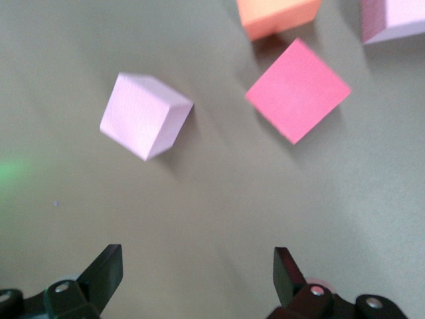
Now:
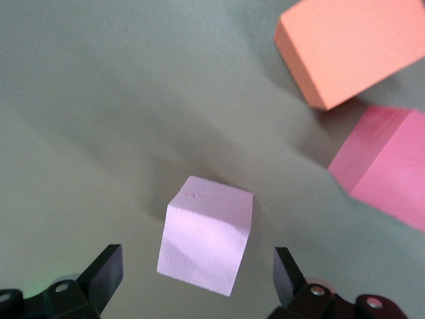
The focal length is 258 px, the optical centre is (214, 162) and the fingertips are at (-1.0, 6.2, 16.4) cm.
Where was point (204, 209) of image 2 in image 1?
[145, 85]
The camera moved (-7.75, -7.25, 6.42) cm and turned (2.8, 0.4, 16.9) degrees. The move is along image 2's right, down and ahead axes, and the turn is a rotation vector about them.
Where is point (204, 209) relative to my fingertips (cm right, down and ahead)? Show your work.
In image 1: (145, 85)
Lens distortion: small
With the camera's turn undone = (145, 85) rotated by (-2.8, -0.4, -16.9) degrees = (126, 122)
Disparity in y = 122 - 209 = -87 px
Pixels from centre = 122 - 162 = -40 px
Depth = (focal length · move down - pixels from centre · move ahead) / disparity = (258 · (-7.25) - (-40) · 6.42) / (-87) = (-1870.5 - (-256.8)) / (-87) = -1613.7 / (-87) = 18.5 cm
Right of the camera = (x - centre x) · depth / focal length = (204 - 214) · 18.5 / 258 = -0.7 cm
Down from the camera = (y - centre y) · depth / focal length = (209 - 162) · 18.5 / 258 = 3.4 cm
Offset = (right, down, depth) - fingertips = (-0.7, 3.4, 18.5) - (-1.0, 6.2, 16.4) = (0.3, -2.8, 2.1) cm
Between the fingers? no
